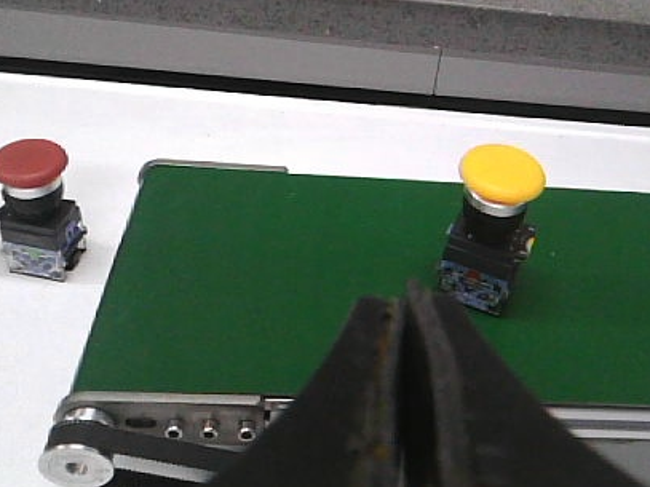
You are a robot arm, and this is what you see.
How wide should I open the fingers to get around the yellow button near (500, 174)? 3.7 centimetres
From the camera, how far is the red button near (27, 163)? 41.1 centimetres
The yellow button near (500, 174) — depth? 33.8 centimetres
